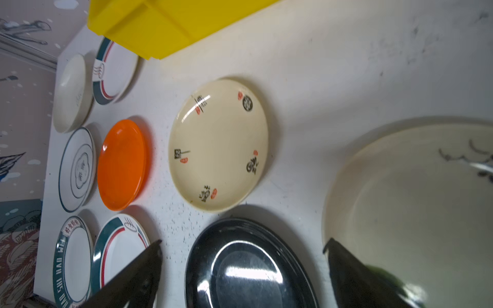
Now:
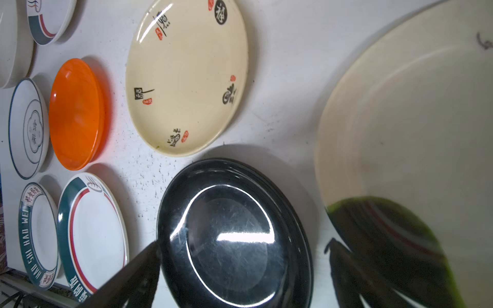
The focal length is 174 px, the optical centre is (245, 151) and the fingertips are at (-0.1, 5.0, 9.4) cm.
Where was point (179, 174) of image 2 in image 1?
[209, 228]
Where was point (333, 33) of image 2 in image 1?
[336, 128]
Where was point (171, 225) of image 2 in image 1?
[198, 272]
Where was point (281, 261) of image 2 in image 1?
[290, 301]
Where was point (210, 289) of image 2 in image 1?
out of view
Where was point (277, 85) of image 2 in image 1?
[292, 161]
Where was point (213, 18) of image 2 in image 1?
[241, 106]
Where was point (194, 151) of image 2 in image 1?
[221, 208]
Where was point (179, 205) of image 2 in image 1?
[207, 255]
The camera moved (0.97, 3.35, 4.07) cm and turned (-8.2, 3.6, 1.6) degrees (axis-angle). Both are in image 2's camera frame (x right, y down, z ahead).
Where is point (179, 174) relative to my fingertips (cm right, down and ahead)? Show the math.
Same point in image 1: (209, 228)
Lens distortion: small, but non-square pixels can throw off triangulation
Depth by eye ≈ 16.0 cm
Right of the camera = (x - centre x) × depth / focal length = (179 - 245) × 16.0 / 174 = -6.1 cm
Down from the camera = (y - centre y) × depth / focal length = (174 - 151) × 16.0 / 174 = 2.1 cm
Offset = (right, down, depth) - fingertips = (-6.1, 2.1, 16.0) - (-0.1, 5.0, 9.4) = (-6.0, -2.9, 6.6) cm
Between the fingers? no
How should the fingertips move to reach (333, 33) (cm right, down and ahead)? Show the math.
Same point in image 1: (336, 128)
Lens distortion: small, but non-square pixels can throw off triangulation
Depth by eye ≈ 12.2 cm
Right of the camera ≈ 6.2 cm
Down from the camera ≈ -7.7 cm
Offset = (right, down, depth) - fingertips = (6.2, -7.7, 12.2) - (-0.1, 5.0, 9.4) = (6.3, -12.7, 2.8) cm
Between the fingers? no
